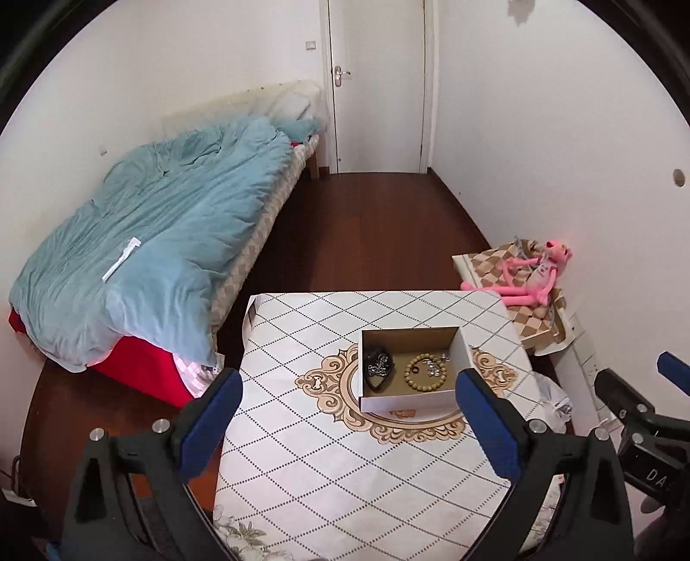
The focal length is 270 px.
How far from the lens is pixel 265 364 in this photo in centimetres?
47.2

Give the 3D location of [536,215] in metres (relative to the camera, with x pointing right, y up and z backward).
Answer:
(0.802, 0.332, -0.874)

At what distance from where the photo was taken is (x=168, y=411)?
0.791 meters

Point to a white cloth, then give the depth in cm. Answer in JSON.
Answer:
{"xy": [301, 439], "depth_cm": 37.2}

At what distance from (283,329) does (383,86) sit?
2251 mm

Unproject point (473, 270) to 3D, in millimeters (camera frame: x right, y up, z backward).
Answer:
(503, 93, -967)

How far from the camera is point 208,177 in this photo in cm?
92.5

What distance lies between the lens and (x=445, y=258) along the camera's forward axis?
4.613 feet

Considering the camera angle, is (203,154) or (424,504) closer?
(424,504)

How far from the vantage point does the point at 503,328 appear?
0.507 metres

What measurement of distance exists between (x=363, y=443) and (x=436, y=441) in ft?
0.383

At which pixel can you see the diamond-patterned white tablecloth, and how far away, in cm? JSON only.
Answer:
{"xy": [327, 457], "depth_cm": 35.1}

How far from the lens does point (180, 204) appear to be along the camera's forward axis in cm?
76.7

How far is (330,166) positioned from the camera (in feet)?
7.644

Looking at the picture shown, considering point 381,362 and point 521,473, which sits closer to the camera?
point 521,473

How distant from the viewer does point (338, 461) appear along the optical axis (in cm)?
34.7

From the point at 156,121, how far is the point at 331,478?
10.105 feet

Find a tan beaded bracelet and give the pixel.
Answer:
(425, 376)

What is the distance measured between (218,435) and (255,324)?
0.483 metres

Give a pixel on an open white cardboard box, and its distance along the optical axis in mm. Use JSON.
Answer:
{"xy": [405, 401], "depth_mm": 366}

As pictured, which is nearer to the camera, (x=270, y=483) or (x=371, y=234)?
(x=270, y=483)
